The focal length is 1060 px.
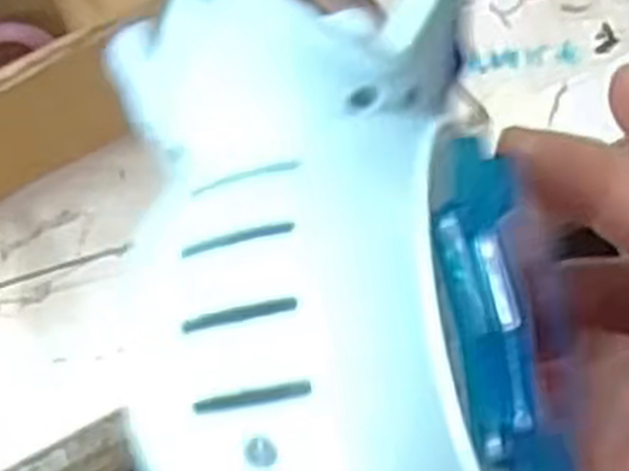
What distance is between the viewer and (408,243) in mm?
136

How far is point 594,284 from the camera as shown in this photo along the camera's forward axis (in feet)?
0.742

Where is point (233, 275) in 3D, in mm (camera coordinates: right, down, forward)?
(-11, 5, 138)

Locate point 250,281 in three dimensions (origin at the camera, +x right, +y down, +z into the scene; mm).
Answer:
(-8, 6, 137)

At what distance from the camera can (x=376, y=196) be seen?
140mm

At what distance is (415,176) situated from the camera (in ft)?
0.466

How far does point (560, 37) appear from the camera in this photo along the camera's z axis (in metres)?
0.350

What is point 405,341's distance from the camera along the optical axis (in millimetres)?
132

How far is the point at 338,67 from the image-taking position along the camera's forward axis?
15.3cm

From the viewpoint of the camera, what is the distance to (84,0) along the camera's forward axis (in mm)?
358

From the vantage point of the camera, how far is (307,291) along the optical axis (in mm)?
134

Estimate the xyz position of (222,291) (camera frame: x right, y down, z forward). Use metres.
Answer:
(-0.012, 0.007, 0.138)
